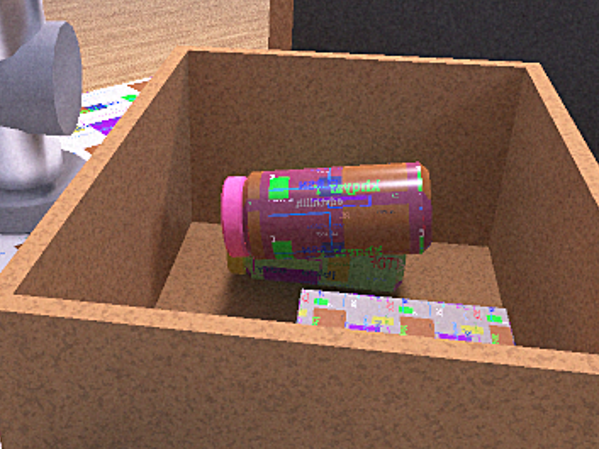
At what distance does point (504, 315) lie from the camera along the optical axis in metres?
0.49

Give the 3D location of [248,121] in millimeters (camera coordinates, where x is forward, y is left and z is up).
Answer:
(685, 45, 91)

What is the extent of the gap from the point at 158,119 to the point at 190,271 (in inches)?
5.85

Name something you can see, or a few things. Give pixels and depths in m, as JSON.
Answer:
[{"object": "jar", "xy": [328, 212], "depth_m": 0.543}]

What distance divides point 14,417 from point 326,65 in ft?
1.34

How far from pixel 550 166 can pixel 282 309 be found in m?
0.22

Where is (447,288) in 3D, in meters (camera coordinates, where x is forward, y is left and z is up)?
(0.661, -0.122, -0.054)

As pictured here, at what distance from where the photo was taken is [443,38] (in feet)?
3.54

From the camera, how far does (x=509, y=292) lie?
62.2 centimetres

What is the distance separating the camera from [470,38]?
3.437ft

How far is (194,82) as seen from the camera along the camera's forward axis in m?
0.67

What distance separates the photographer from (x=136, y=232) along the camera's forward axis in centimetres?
53.7

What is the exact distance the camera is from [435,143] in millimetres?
682

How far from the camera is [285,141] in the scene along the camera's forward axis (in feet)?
2.27

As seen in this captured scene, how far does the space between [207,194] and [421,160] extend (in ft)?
0.64
